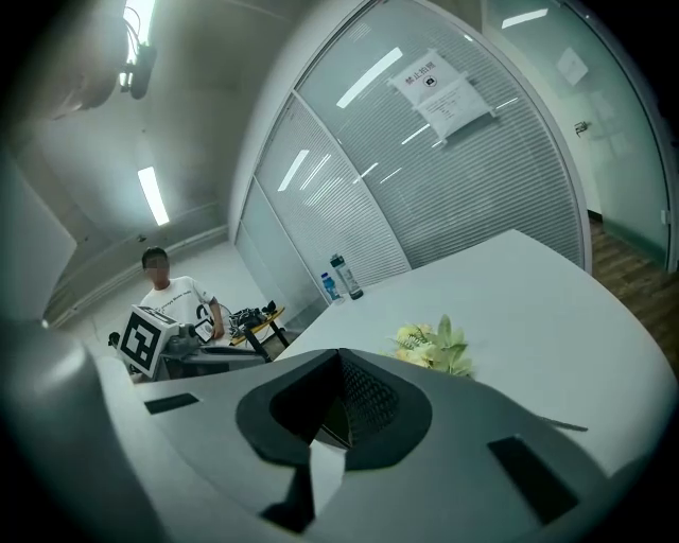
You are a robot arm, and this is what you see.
What's the depth of the point at column 421, row 245 in this frame, in m? No need to be exact.

Depth: 0.9m.

Find the depth of the point at column 229, row 298. (in m) No need to be exact.

Roughly 3.1m from the viewpoint.

Range to the point at column 336, row 182, in m? No need to be exact.

Its depth is about 1.1m.

which of the point at column 477, row 181 and the point at column 343, row 248 does the camera see from farther away

The point at column 343, row 248 is the farther one.

How far does the camera sit from the point at column 275, row 180, in m? No need to be exact.

Roughly 1.6m from the viewpoint.

What's the range from the camera to the point at column 361, row 281, in m? No need to be exact.

1.4m.

